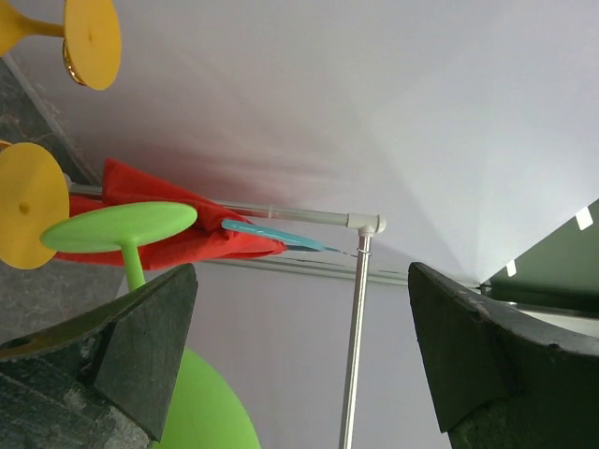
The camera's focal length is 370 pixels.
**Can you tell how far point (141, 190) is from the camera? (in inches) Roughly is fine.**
Around 20 inches.

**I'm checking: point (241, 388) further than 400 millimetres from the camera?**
Yep.

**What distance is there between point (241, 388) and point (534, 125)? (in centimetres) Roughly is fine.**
Around 79 centimetres.

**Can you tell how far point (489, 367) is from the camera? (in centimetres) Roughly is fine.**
Around 8 centimetres.

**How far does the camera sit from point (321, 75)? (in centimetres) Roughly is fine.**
Around 47 centimetres.

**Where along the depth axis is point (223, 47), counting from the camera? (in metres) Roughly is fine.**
Around 0.45 metres.

